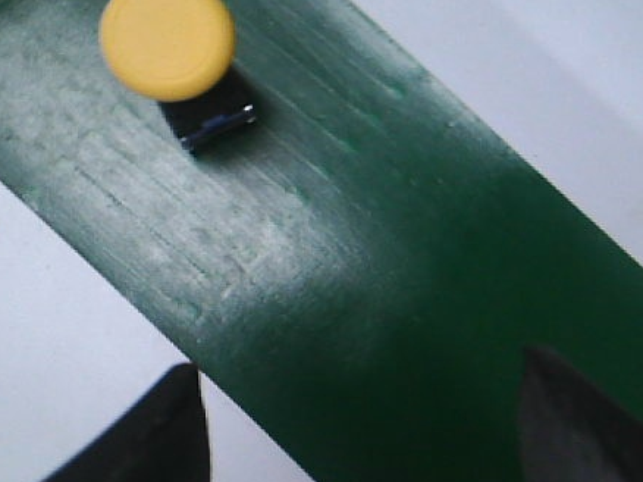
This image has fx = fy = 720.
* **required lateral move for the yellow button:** left
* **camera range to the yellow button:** 190 mm
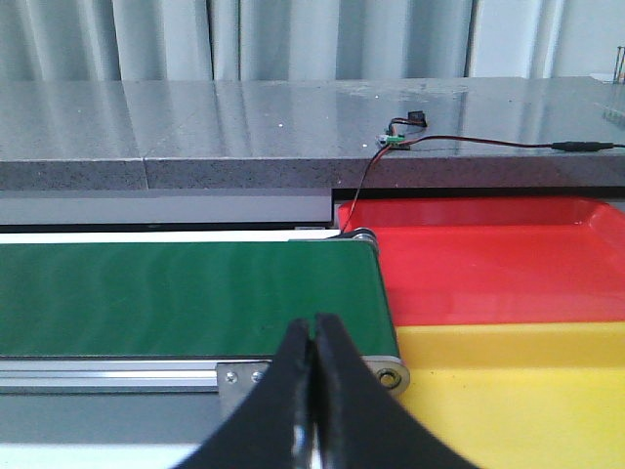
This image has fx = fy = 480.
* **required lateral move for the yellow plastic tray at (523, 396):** right
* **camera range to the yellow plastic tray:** 344 mm
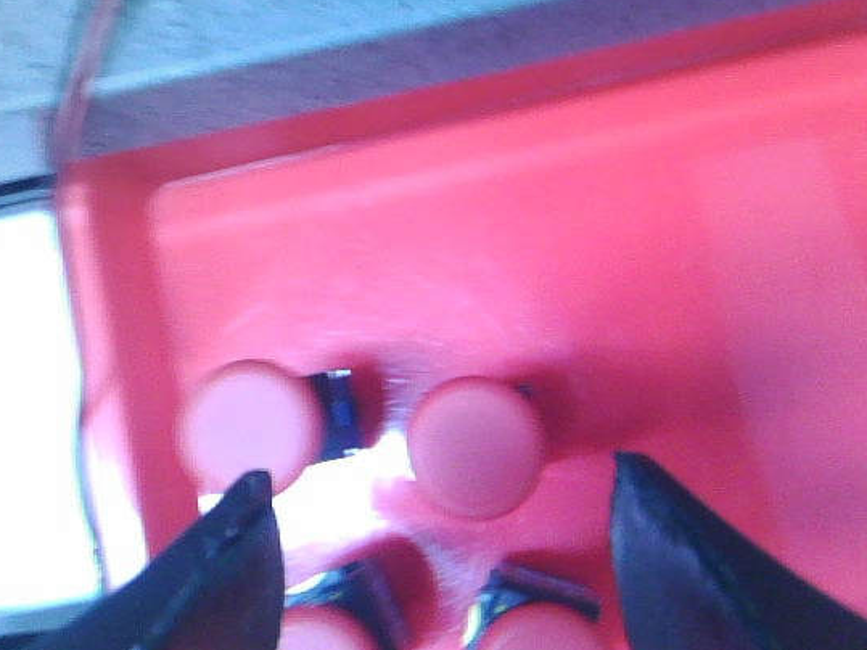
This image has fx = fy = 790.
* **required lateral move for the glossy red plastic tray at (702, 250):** right
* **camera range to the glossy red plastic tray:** 286 mm
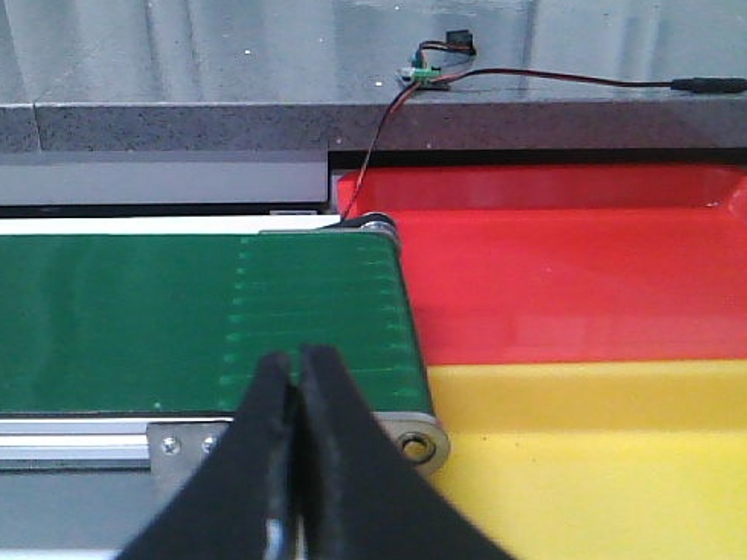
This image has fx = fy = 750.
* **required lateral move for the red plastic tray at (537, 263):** right
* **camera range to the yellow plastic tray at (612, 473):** 345 mm
